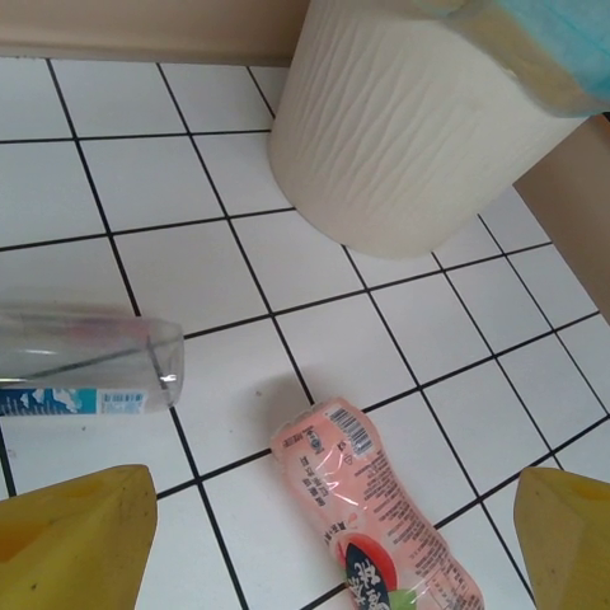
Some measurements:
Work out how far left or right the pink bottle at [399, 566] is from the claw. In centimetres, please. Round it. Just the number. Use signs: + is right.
4

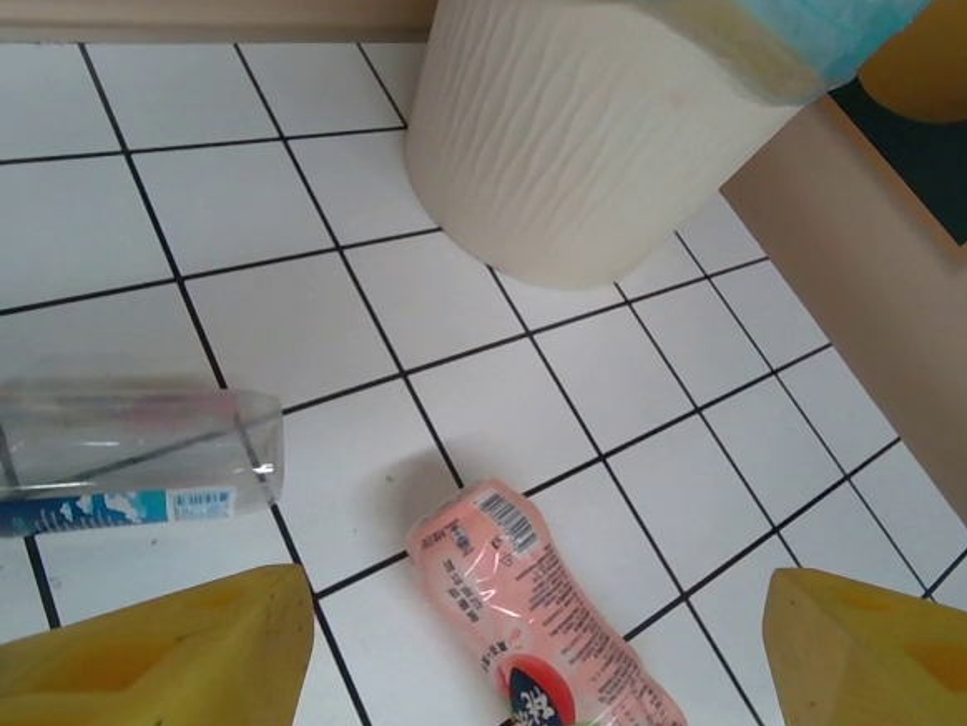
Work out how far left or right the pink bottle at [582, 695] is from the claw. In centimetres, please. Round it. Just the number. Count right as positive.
2

